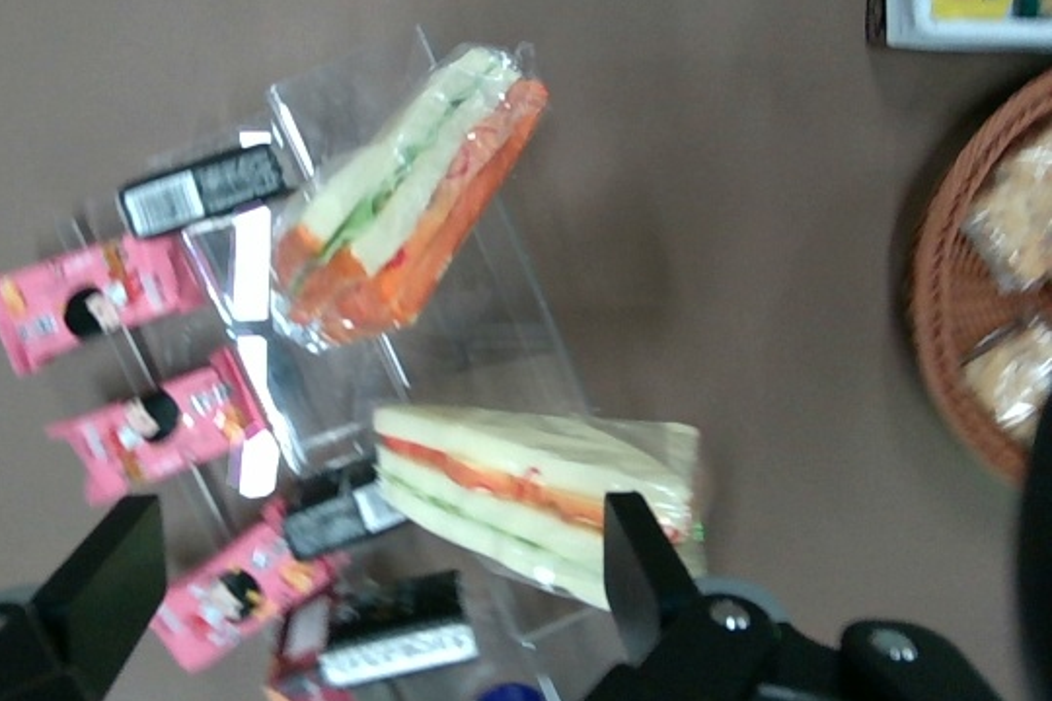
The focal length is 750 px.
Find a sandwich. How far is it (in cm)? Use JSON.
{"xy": [509, 485], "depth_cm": 29.5}
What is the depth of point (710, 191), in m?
0.50
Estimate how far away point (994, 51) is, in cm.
50.0
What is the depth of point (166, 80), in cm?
47.8
